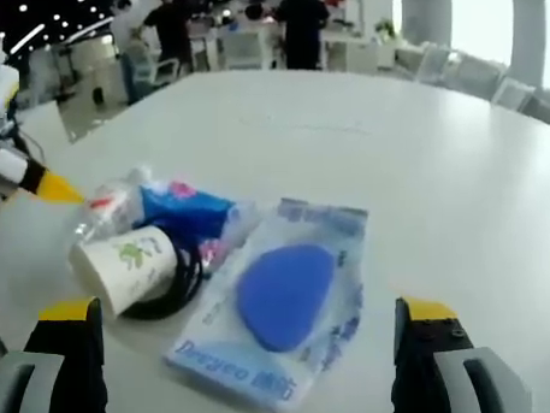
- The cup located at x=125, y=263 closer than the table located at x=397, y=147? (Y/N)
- Y
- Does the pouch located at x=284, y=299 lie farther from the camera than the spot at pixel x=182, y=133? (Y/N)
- N
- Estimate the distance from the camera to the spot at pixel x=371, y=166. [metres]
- Depth: 0.376 meters.
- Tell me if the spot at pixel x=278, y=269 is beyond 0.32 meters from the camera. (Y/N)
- N
